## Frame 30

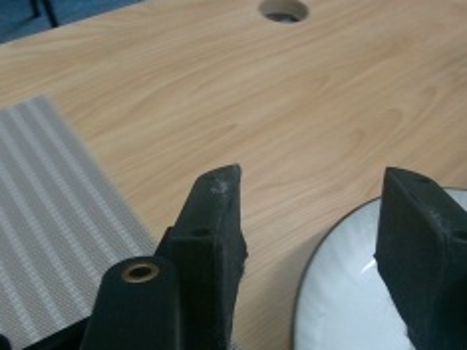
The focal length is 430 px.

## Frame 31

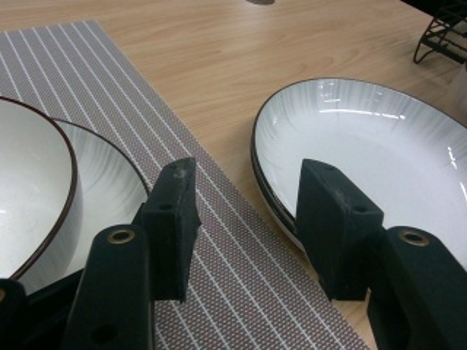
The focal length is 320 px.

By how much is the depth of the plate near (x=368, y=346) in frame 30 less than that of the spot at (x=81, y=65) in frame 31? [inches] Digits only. 3.4
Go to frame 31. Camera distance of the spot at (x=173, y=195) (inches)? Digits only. 3.2
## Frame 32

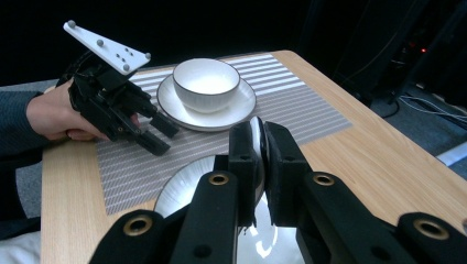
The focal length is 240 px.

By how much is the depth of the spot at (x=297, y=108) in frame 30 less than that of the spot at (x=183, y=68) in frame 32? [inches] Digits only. 3.6
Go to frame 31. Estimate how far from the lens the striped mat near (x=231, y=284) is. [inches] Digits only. 7.0
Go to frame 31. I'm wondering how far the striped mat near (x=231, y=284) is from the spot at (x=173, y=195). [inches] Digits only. 4.4
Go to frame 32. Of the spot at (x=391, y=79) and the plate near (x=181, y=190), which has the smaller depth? plate near (x=181, y=190)
